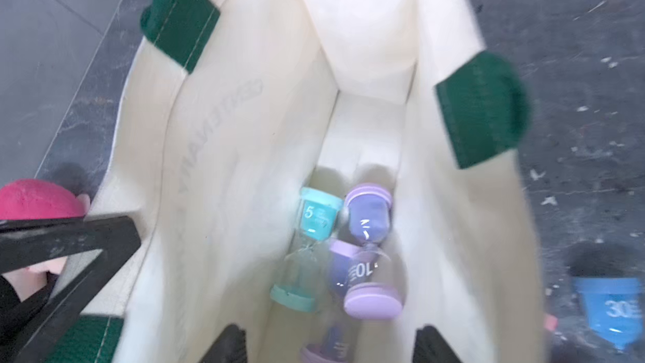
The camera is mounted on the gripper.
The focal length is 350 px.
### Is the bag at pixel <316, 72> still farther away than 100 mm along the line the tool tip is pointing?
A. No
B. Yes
B.

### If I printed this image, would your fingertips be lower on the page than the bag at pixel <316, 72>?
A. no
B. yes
B.

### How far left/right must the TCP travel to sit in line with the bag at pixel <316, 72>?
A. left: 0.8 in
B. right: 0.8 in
A.

